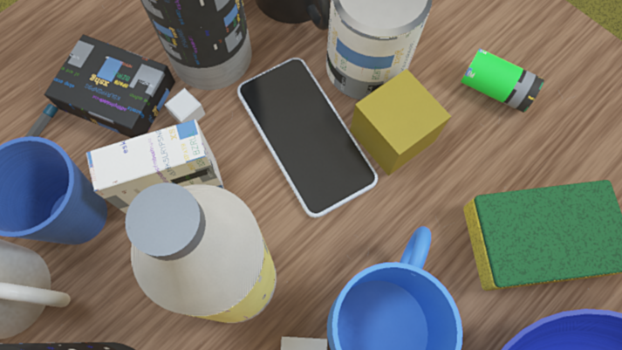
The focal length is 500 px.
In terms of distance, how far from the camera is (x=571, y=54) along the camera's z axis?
1.557 ft

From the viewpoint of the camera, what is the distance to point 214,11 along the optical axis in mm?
359

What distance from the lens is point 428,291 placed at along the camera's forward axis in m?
0.351

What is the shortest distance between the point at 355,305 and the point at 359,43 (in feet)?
0.661

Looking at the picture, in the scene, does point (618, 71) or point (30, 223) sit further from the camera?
point (618, 71)

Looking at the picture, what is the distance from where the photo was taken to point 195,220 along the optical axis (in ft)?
0.661

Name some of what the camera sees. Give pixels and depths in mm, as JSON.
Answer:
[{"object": "bottle", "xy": [215, 264], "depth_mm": 233}, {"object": "sponge", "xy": [549, 235], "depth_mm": 386}, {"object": "battery", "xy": [502, 80], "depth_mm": 431}, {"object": "cup", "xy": [35, 193], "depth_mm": 395}]

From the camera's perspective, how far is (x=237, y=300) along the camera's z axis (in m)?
0.269

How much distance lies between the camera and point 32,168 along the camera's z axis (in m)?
0.376

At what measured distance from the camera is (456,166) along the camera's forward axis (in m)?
0.439

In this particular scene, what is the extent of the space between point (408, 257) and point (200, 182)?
0.561ft

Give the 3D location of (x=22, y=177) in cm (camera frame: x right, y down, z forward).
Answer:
(-21.9, 0.2, 37.5)

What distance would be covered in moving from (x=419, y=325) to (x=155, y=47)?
0.341m

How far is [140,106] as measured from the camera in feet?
1.375

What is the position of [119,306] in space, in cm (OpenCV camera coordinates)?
(-15.3, 10.5, 39.9)

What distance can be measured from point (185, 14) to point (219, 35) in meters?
0.041
